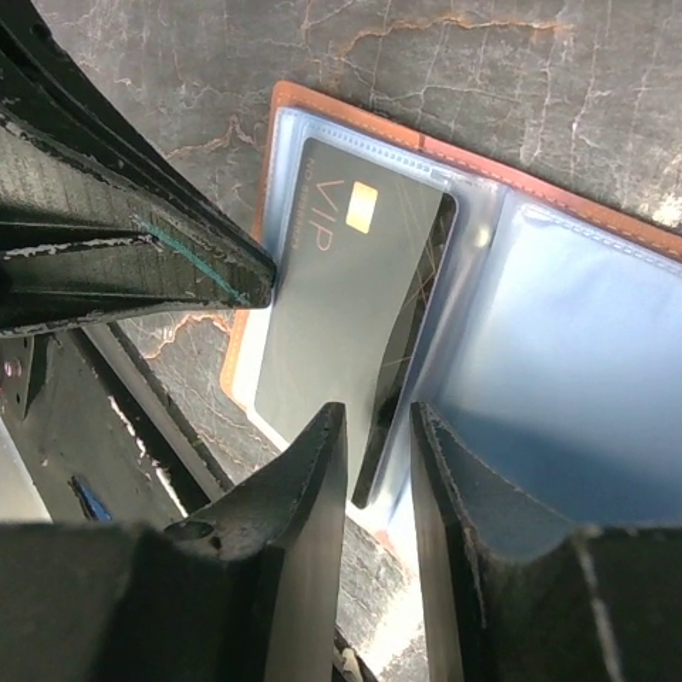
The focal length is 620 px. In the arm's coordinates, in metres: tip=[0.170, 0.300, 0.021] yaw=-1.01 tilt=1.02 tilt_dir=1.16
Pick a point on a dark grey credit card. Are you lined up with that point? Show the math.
Dark grey credit card: pixel (371, 219)
Where the gripper would land if lowered vertically: (394, 410)
Error right in the picture ≈ -0.006 m
Error up in the picture ≈ 0.047 m
Picture right, in the arm's axes = (cos(yaw), sin(yaw)) = (cos(-1.01), sin(-1.01)) = (0.532, -0.847)
Picture up, in the arm's axes = (-sin(yaw), cos(yaw)) = (0.847, 0.532)
Move = error right * picture right + error up * picture up = -0.006 * (0.532, -0.847) + 0.047 * (0.847, 0.532) = (0.037, 0.030) m
Goal = tip + move = (0.170, 0.300) + (0.037, 0.030) = (0.207, 0.330) m
Length of the move = sqrt(0.037^2 + 0.030^2) = 0.048 m
Lined up (within 0.02 m)? 0.048 >= 0.02, so no
